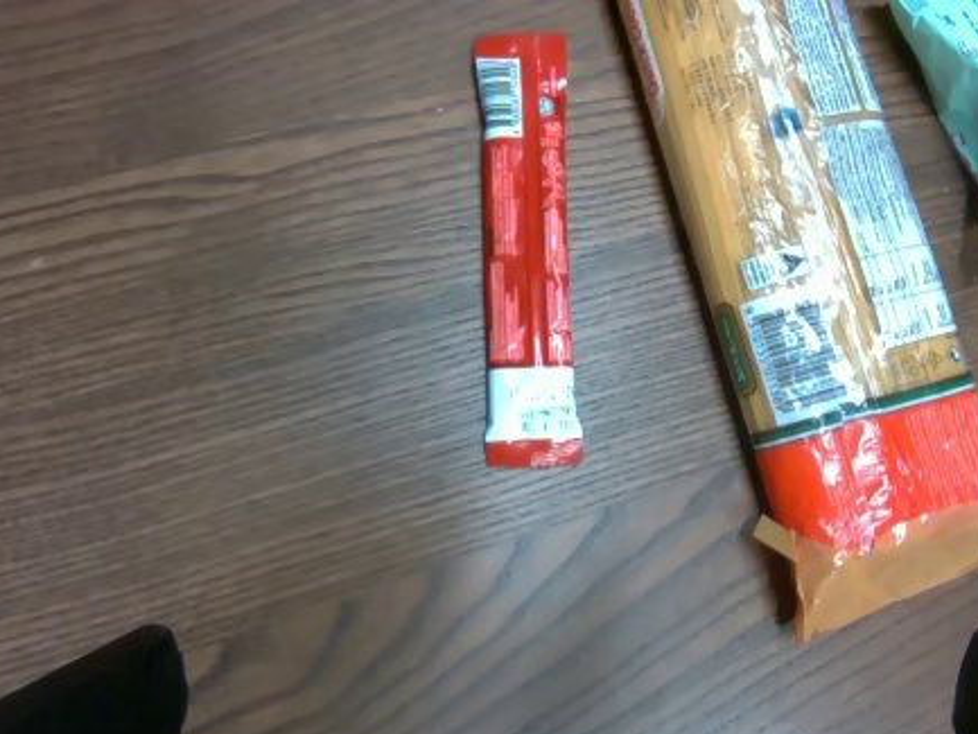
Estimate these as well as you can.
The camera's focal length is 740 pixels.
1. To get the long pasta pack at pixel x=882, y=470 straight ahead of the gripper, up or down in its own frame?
It's down in the gripper's frame.
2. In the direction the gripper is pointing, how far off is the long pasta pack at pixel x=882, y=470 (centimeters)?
14 cm more.
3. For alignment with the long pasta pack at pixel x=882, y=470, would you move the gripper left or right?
Right, no doubt.
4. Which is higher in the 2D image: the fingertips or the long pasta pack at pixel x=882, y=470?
The long pasta pack at pixel x=882, y=470 is higher in the 2D image.
